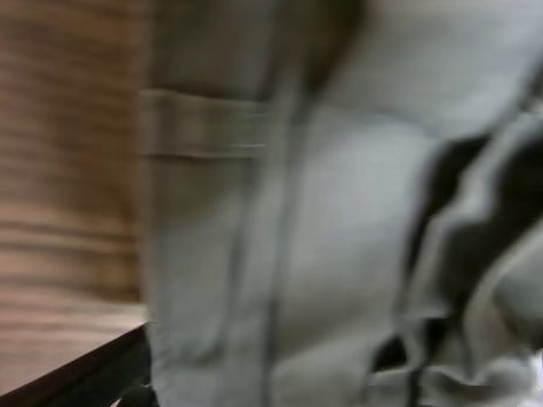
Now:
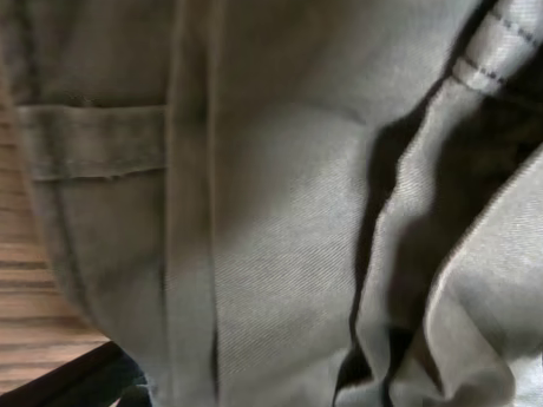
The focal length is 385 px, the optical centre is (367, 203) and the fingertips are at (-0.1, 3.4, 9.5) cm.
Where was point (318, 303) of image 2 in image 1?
[367, 293]
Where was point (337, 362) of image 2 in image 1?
[370, 349]
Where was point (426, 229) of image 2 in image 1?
[475, 235]
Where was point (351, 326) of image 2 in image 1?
[393, 315]
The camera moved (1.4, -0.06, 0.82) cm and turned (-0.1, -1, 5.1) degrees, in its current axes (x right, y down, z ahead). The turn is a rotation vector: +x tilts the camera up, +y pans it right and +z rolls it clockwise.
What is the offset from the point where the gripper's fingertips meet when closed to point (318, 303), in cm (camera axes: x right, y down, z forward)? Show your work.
Match in image 1: (367, 293)
Lens distortion: small
With the camera's turn undone = (367, 293) rotated by (0.1, 1, -5.1) degrees = (382, 292)
Disparity in x = 382 - 318 = 64 px
Pixels from centre = 382 - 367 = 15 px
Depth = (focal length * move right - pixels from centre * move ahead) / disparity = (385 * 1.4 - 15 * 0.82) / 64 = (539 - 12.3) / 64 = 526.7 / 64 = 8.2 cm
Right of the camera = (x - centre x) * depth / focal length = (318 - 367) * 8.2 / 385 = -1.0 cm
Down from the camera = (y - centre y) * depth / focal length = (303 - 203) * 8.2 / 385 = 2.1 cm
From the fingertips = (right, down, depth) - fingertips = (-1.0, 2.1, 8.2) - (-0.1, 3.4, 9.5) = (-0.9, -1.3, -1.3) cm
Between the fingers? maybe
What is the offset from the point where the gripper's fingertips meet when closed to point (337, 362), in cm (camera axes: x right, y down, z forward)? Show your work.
Match in image 1: (370, 349)
Lens distortion: small
With the camera's turn undone = (370, 349) rotated by (0.1, 1, -5.1) degrees = (390, 347)
Disparity in x = 390 - 337 = 53 px
Pixels from centre = 390 - 367 = 23 px
Depth = (focal length * move right - pixels from centre * move ahead) / disparity = (385 * 1.4 - 23 * 0.82) / 53 = (539 - 18.86) / 53 = 520.14 / 53 = 9.8 cm
Right of the camera = (x - centre x) * depth / focal length = (337 - 367) * 9.8 / 385 = -0.8 cm
Down from the camera = (y - centre y) * depth / focal length = (362 - 203) * 9.8 / 385 = 4.0 cm
From the fingertips = (right, down, depth) - fingertips = (-0.8, 4.0, 9.8) - (-0.1, 3.4, 9.5) = (-0.7, 0.6, 0.3) cm
Between the fingers? yes
